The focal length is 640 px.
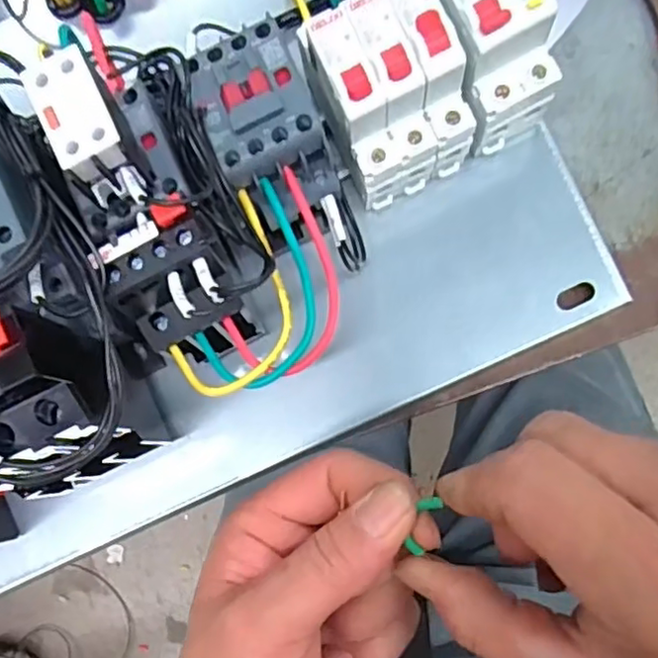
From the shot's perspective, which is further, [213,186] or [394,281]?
[394,281]

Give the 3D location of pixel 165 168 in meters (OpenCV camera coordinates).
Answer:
(-0.067, -0.062, 0.285)

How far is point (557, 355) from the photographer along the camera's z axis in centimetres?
35.0

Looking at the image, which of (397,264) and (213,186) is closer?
(213,186)

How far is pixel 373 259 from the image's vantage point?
35.4cm

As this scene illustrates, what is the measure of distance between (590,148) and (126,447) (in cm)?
28.4

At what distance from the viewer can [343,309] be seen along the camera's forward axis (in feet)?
1.141

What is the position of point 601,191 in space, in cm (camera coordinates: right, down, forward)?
(14.4, -6.8, 36.2)

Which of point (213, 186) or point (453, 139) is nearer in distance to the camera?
point (213, 186)

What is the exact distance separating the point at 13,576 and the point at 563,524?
30.2 centimetres

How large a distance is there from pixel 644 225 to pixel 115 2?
305 mm

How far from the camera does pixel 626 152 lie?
1.196 feet

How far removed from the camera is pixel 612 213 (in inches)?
14.13

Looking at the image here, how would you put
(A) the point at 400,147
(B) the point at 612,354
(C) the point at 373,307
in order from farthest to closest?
(B) the point at 612,354 > (C) the point at 373,307 > (A) the point at 400,147

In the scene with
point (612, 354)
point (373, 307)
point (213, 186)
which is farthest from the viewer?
point (612, 354)

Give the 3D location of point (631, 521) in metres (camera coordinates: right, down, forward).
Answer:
(0.076, 0.049, 0.154)

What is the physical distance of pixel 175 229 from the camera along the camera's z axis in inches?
10.03

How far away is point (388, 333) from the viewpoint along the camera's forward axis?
0.342 m

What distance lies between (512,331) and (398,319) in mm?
59

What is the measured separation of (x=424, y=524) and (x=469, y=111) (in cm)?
19.5

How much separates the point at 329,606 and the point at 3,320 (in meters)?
0.146

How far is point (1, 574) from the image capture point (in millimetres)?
332

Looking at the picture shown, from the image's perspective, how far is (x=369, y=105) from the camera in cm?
29.5
